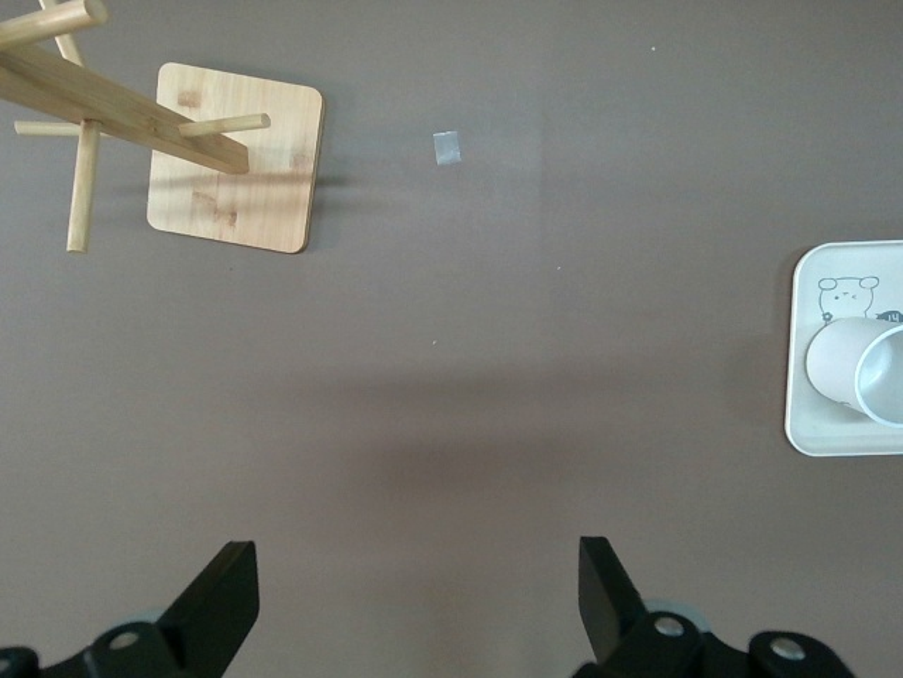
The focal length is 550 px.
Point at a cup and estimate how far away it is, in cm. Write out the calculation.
Pixel: (854, 359)
Edge pixels: (854, 318), (854, 408)
Size in the image = 408 - 318 = 90 px
True size ≈ 9.0 cm
Distance from the camera = focal length * true size / size in the image = 550 * 9.0 / 90 = 55.0 cm
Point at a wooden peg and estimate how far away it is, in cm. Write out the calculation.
Pixel: (89, 140)
Edge pixels: (76, 251), (91, 120)
Size in the image = sqrt((91 - 76)^2 + (251 - 120)^2) = 132 px
True size ≈ 7.9 cm
Distance from the camera = focal length * true size / size in the image = 550 * 7.9 / 132 = 32.9 cm
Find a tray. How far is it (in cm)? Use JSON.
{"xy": [841, 278], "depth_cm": 54.3}
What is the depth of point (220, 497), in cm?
59.7
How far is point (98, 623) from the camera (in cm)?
62.4
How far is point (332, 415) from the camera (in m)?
0.580
